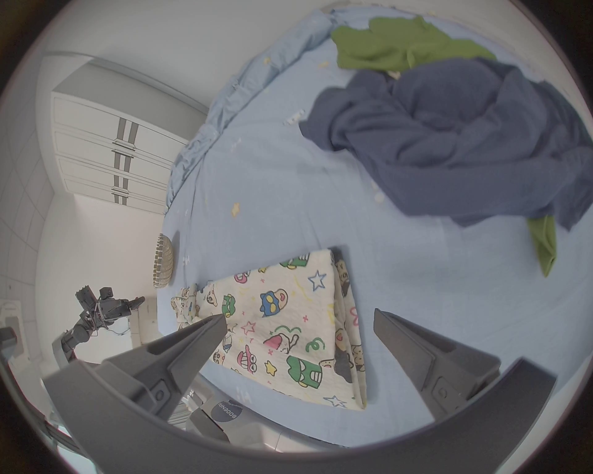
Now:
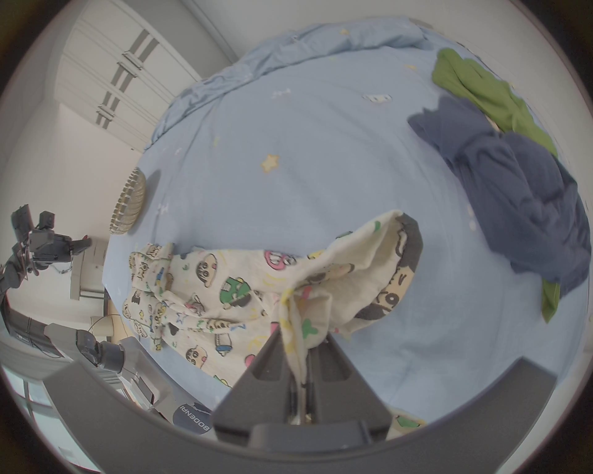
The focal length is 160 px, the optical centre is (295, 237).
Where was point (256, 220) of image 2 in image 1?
[233, 253]
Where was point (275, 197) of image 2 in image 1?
[240, 233]
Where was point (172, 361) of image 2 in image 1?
[209, 370]
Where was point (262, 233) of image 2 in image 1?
[237, 261]
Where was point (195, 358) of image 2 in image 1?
[218, 359]
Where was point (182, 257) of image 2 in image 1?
[201, 291]
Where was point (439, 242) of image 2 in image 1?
[344, 229]
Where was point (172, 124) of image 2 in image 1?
[177, 189]
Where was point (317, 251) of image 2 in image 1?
[264, 266]
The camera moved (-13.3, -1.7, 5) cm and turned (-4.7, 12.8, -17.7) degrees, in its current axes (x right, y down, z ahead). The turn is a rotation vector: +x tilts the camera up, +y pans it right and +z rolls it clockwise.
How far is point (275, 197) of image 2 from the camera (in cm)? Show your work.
Match in image 1: (240, 233)
Lens distortion: small
With the camera's turn undone = (240, 233) rotated by (4.7, -12.8, 17.7) degrees = (202, 194)
Disparity in x = 202 − 275 = -73 px
Pixels from centre = 202 − 295 = -93 px
Depth = (focal length × move right − pixels from centre × move ahead) / disparity = (160 × (-13.3) − (-93) × 5) / (-73) = (-2128 − (-465)) / (-73) = -1663 / (-73) = 22.8 cm
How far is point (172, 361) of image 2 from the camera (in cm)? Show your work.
Match in image 1: (209, 370)
Lens distortion: too large to triangulate
Estimated depth ≈ 21.1 cm
